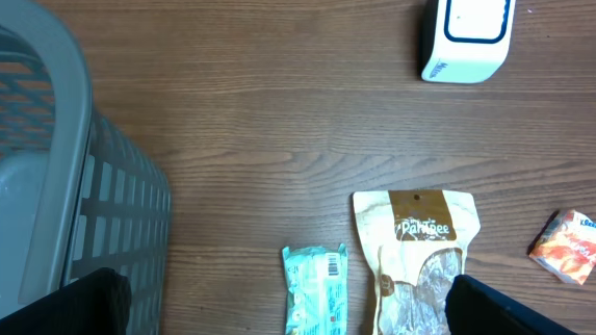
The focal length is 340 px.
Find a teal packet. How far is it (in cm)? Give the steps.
Location: (315, 265)
Endpoints: (287, 302), (346, 300)
Apparent size = √((346 − 287)² + (302 − 300)²) = 59 px
Physical size ≈ 6.8 cm
Distance from the camera = focal length × physical size ÷ apparent size = 340 × 6.8 ÷ 59 = 39.2 cm
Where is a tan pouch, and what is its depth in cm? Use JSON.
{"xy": [419, 225], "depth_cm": 39.0}
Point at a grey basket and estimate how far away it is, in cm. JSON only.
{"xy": [60, 195], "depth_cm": 13.1}
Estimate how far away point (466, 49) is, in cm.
39.7
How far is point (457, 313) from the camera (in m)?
0.09
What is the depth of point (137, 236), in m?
0.29
